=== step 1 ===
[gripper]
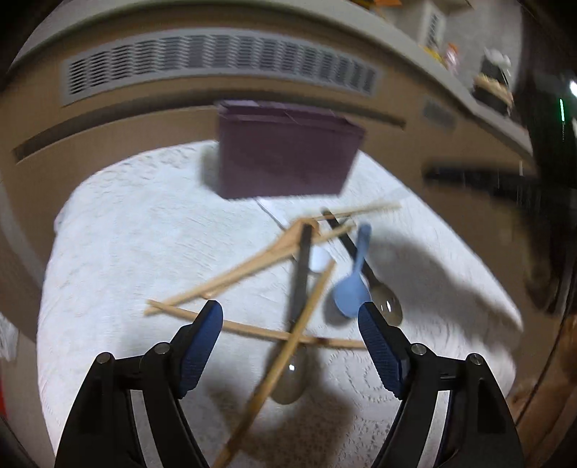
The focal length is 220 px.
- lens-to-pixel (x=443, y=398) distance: 123 millimeters
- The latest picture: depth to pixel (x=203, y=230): 214 millimeters
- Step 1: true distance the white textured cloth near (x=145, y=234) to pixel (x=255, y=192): 138 millimeters
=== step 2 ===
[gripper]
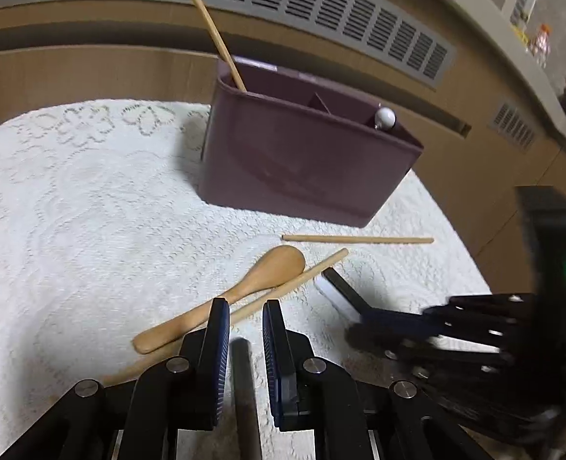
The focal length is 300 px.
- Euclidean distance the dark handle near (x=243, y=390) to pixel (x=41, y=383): 114 millimeters
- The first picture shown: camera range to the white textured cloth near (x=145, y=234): 194 millimeters
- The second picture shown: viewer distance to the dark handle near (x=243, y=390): 150 millimeters
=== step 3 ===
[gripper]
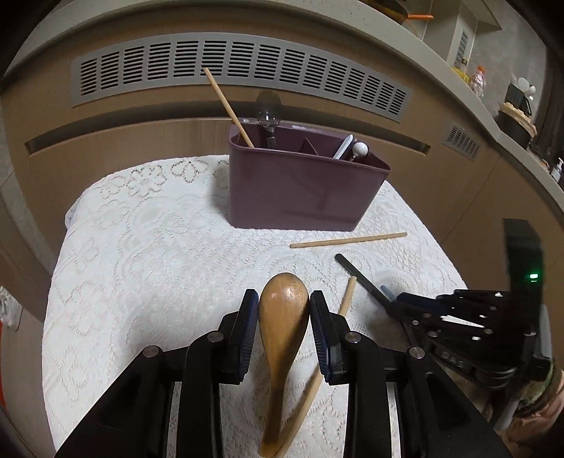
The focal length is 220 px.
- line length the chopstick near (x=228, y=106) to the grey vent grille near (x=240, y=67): 81 millimeters
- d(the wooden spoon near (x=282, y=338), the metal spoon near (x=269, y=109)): 228 millimeters
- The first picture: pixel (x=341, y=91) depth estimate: 344 millimeters
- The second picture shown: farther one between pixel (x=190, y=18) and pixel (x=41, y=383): pixel (x=190, y=18)
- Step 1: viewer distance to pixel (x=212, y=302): 103 millimeters
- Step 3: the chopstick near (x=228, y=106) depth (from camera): 206 millimeters
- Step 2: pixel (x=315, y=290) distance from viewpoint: 220 millimeters
